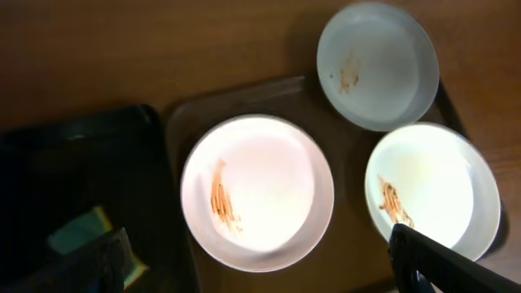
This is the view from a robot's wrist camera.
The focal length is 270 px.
The small black tray @ <81, 155> must be brought in line with the gripper. Does it move left or right in the image?
[A] right
[B] left
-> [A]
Is the green-and-yellow sponge @ <80, 233> offset to the left relative to the end effector?
[A] Yes
[B] No
-> [A]
Relative to the small black tray @ <81, 155>, is the green-and-yellow sponge @ <80, 233> up or down in the image?
[A] down
[B] up
-> [A]
